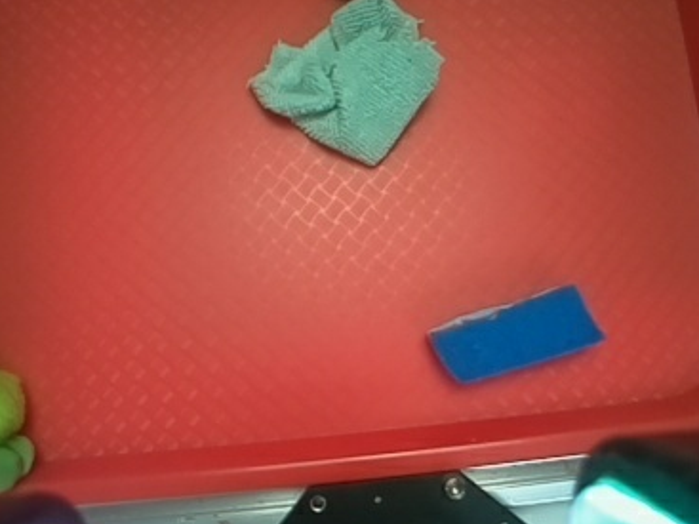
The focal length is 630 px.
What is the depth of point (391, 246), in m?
0.29
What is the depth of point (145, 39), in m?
0.29
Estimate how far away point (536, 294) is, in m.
0.29
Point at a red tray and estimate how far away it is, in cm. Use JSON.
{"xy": [151, 452], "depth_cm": 27.6}
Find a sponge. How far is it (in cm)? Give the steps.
Location: (517, 334)
Opposite edges: (438, 359), (592, 314)
Size in the image = sqrt((592 - 438)**2 + (359 - 314)**2) = 160 px
Physical size ~ 6.8 cm
Distance from the camera = focal length * physical size / size in the image = 630 * 6.8 / 160 = 26.8 cm
